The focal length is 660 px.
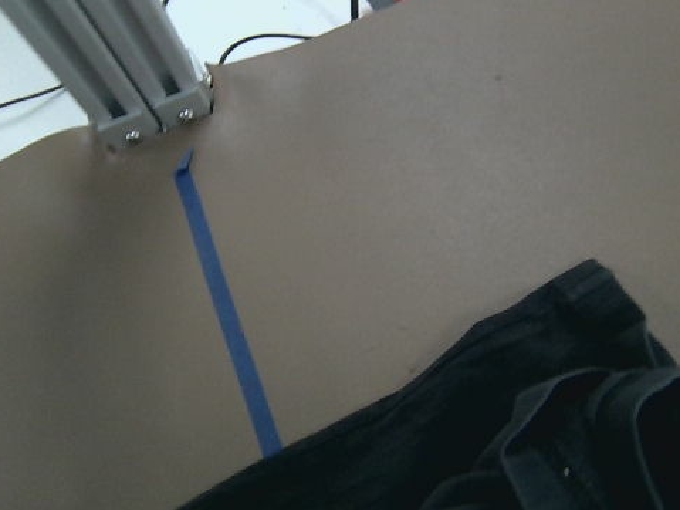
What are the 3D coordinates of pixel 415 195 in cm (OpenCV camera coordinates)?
(3.7, -2.9, 32.6)

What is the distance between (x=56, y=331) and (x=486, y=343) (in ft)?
0.666

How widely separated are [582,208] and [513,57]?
0.323 feet

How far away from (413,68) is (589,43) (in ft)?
0.311

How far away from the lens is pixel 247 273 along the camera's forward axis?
0.318 metres

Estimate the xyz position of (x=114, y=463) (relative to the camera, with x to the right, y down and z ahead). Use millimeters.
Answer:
(-98, 91, 283)

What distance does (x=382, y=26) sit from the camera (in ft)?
1.242

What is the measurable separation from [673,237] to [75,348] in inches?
11.13

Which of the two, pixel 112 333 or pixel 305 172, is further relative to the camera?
pixel 305 172

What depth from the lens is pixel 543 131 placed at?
334mm

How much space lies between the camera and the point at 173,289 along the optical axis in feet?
1.046

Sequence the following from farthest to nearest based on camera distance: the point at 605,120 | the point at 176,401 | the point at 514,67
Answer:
the point at 514,67
the point at 605,120
the point at 176,401

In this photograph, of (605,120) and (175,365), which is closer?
(175,365)

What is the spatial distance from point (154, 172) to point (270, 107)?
2.83 inches

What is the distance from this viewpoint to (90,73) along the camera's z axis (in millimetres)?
337

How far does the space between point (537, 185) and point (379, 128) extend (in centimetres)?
8.6

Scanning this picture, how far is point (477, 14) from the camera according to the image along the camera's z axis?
0.374 meters

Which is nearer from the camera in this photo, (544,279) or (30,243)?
(544,279)

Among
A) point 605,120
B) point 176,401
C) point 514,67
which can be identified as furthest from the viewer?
point 514,67

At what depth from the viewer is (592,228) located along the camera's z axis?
306 mm

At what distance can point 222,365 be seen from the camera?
0.976 feet

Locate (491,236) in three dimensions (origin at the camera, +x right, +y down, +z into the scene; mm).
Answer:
(72, -9, 310)

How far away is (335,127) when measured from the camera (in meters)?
0.351
